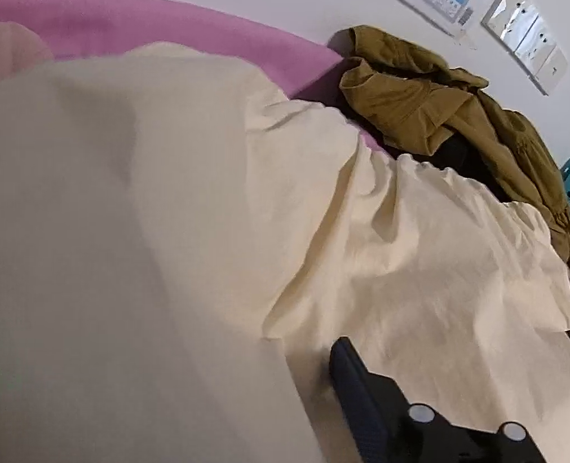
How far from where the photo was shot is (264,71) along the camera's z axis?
11.63 inches

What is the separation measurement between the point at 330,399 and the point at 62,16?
1.008 ft

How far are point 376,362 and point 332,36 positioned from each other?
0.311m

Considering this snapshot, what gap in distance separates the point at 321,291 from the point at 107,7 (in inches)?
10.61

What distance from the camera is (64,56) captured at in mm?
208

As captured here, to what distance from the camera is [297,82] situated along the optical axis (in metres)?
0.314

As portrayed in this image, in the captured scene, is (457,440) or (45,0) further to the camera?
(45,0)

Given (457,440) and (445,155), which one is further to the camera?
(445,155)

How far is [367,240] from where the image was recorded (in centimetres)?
14.5

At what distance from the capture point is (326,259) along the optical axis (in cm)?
12.3

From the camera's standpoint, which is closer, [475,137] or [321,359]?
[321,359]

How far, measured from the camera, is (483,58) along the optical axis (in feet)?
1.208

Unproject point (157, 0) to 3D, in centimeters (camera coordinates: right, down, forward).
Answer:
(-9.7, -19.8, 23.0)

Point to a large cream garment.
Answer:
(429, 264)

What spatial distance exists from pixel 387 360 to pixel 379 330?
0.012 m

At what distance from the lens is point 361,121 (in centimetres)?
28.8

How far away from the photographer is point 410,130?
0.921 feet

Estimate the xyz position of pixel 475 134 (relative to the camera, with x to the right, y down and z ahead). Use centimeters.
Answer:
(19.1, -9.8, 30.0)
